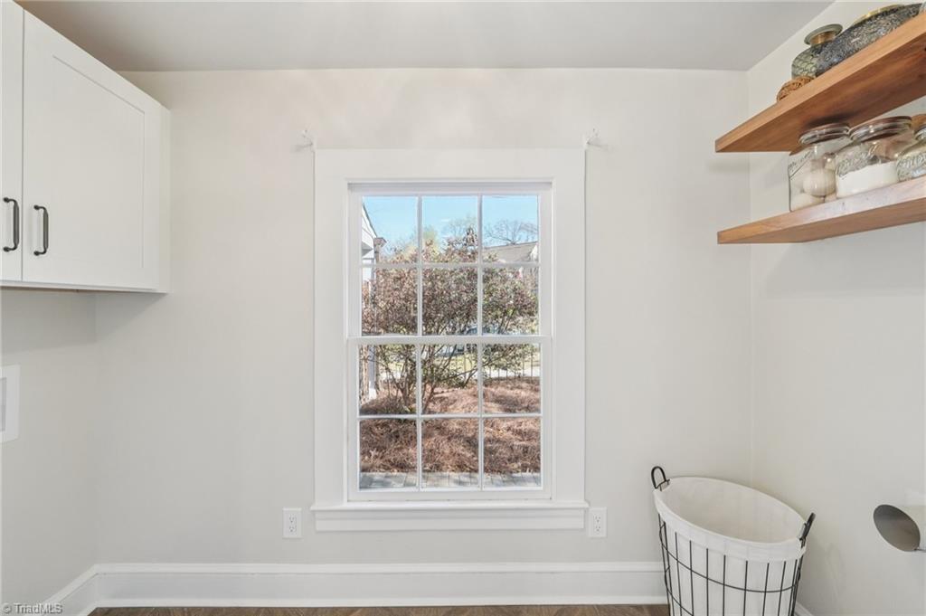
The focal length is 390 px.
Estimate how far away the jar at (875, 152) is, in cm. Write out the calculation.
Opposite edges: (875, 119), (874, 189)
Real span: about 16.2 cm
Apparent span = sqrt((875 - 874)^2 + (189 - 119)^2) = 70 px
Depth = focal length * real span / apparent span = 390 * 16.2 / 70 = 90.3 cm
